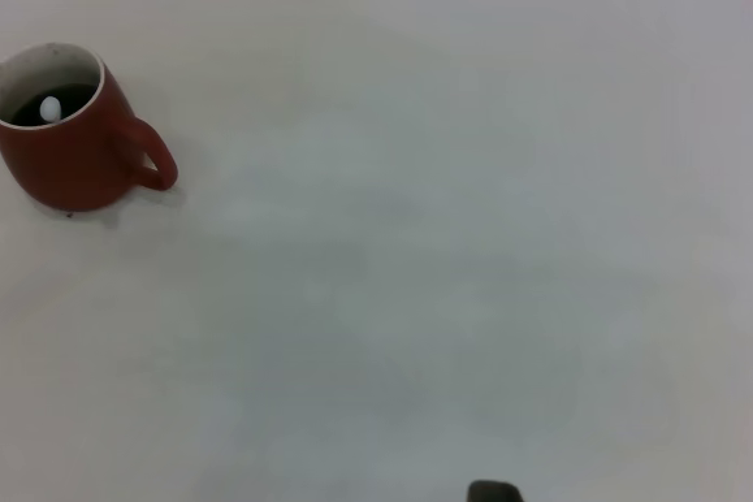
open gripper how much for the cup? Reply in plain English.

The true width of the cup is 9.8 cm.

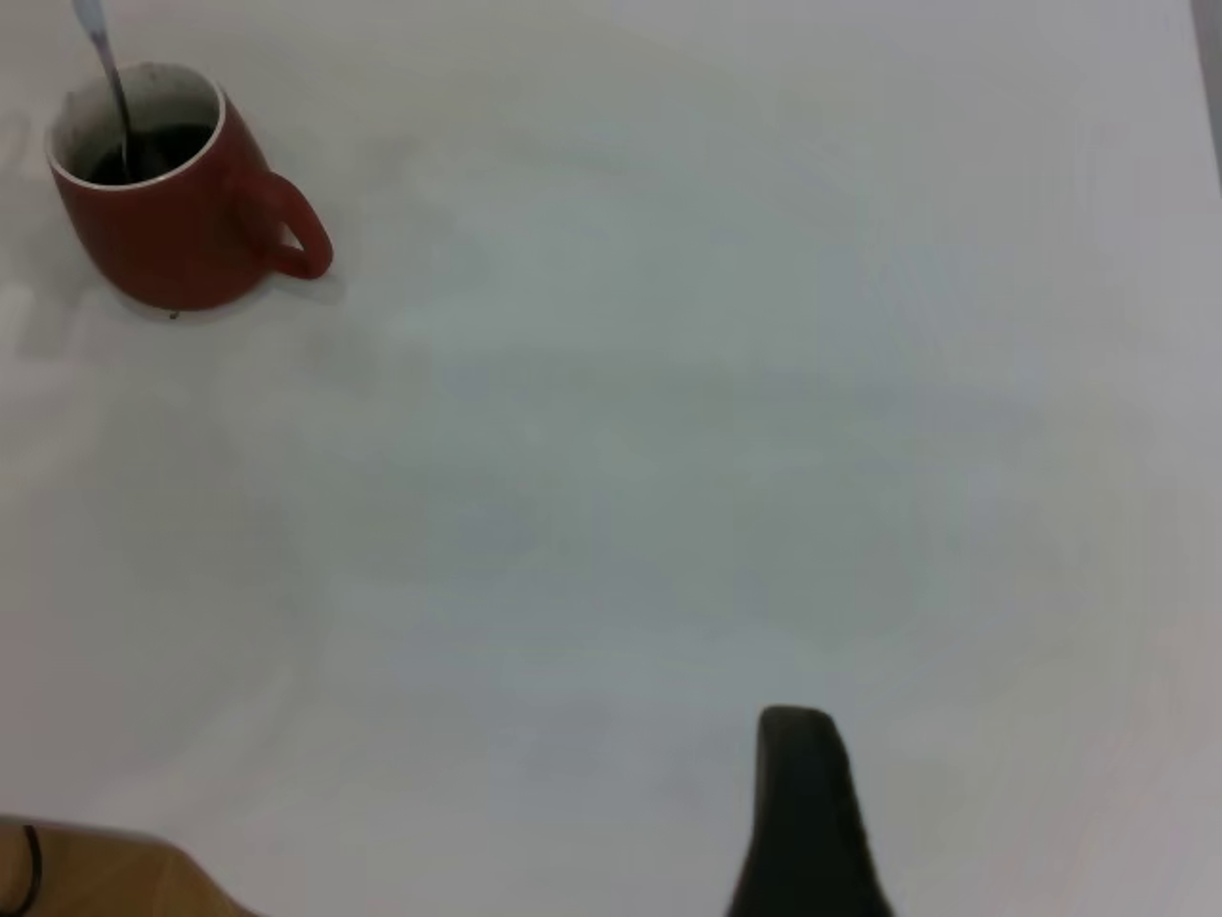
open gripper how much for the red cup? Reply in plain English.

The true width of the red cup is 9.4 cm.

